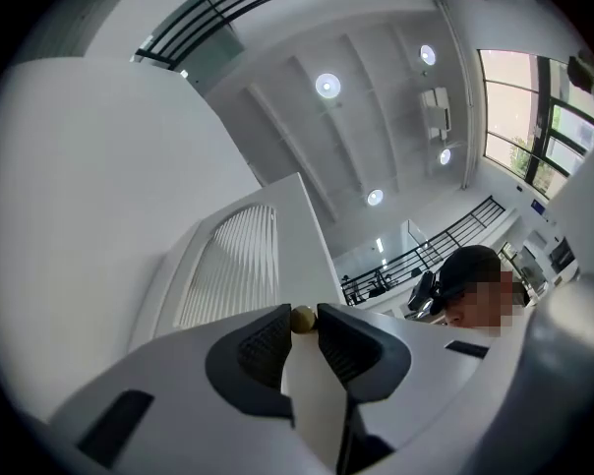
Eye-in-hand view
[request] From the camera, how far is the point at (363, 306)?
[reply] I'd estimate 3921 millimetres.
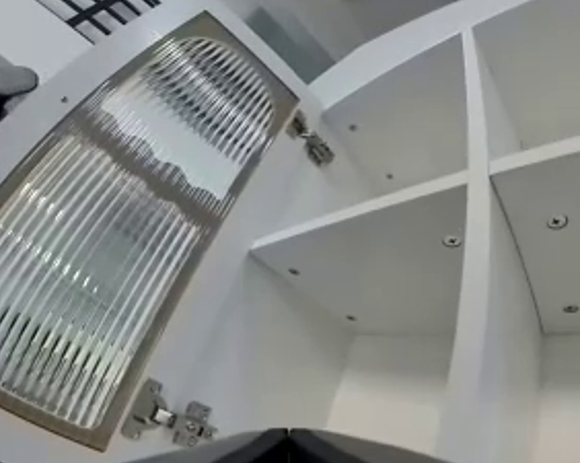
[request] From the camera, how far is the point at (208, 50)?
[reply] I'd estimate 409 millimetres.
